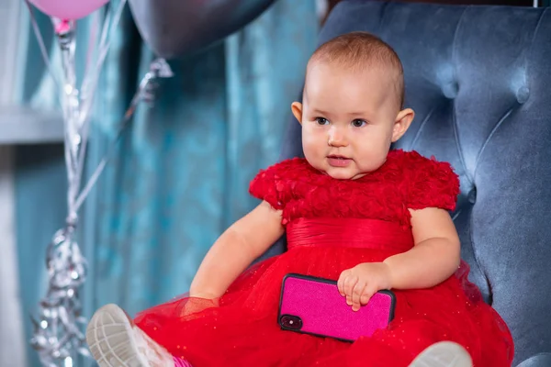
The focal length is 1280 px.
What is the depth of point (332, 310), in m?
1.694
